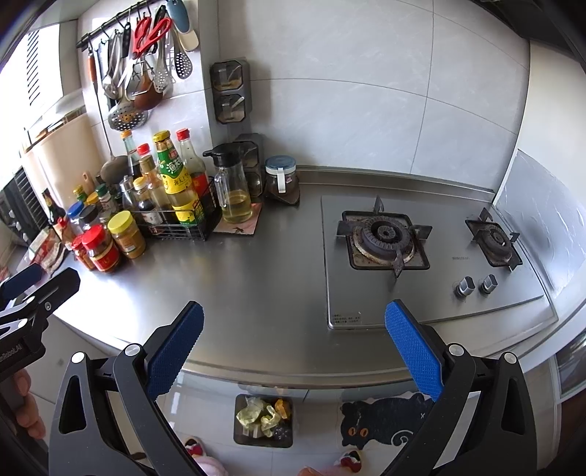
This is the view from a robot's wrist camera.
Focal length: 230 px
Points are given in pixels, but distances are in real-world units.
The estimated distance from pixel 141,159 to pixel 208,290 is 32.3 centimeters.
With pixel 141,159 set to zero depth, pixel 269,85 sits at 11.7 centimeters.
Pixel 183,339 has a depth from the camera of 8.3 centimeters.
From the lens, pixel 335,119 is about 57.3 centimeters away.
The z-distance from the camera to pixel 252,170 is 59.1 centimeters.
